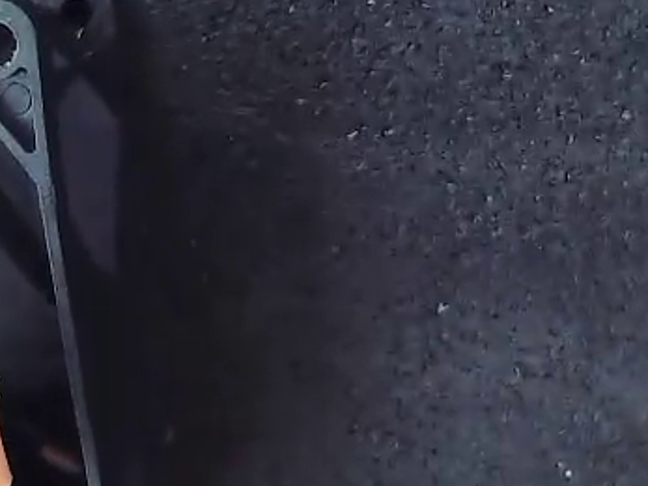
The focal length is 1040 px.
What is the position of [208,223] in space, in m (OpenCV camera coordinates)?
(-0.015, -0.003, 0.133)

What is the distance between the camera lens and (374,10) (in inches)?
4.83

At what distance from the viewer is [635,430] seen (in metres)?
0.139

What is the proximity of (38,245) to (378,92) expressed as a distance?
46 mm

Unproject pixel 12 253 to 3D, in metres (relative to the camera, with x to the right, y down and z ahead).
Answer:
(-0.034, 0.001, 0.107)

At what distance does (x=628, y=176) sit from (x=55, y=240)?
0.234ft

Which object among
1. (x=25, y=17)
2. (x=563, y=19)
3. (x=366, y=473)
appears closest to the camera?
(x=25, y=17)

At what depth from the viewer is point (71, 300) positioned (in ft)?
0.345

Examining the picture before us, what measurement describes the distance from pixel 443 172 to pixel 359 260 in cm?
1.6

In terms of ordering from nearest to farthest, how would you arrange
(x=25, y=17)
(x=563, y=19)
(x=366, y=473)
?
(x=25, y=17), (x=563, y=19), (x=366, y=473)

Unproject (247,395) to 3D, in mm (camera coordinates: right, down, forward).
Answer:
(-11, 21, 140)

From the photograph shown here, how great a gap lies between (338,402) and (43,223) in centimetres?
5.4

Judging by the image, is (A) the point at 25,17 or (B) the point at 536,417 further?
(B) the point at 536,417

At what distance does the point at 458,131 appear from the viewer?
12.7 centimetres

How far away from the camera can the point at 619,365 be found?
5.34 inches

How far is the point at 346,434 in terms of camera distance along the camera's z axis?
0.142 meters

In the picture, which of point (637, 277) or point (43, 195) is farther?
point (637, 277)

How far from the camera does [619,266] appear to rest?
13.1 centimetres

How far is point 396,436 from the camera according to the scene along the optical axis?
0.141 metres

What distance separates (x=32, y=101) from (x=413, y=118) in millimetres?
50

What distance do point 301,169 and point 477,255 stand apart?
0.99 inches

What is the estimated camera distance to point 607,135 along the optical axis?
0.126 metres

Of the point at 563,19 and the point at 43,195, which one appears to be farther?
the point at 563,19
